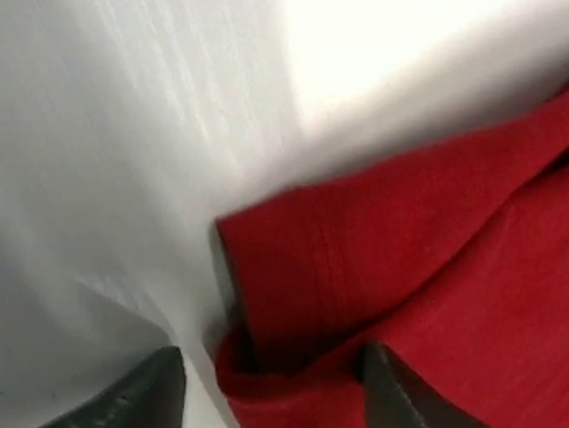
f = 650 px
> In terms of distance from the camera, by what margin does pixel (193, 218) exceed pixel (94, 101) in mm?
24 mm
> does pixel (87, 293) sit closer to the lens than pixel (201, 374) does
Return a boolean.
true
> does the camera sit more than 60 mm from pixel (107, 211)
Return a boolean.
true
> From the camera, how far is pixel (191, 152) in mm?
129 mm
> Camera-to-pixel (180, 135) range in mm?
126 mm
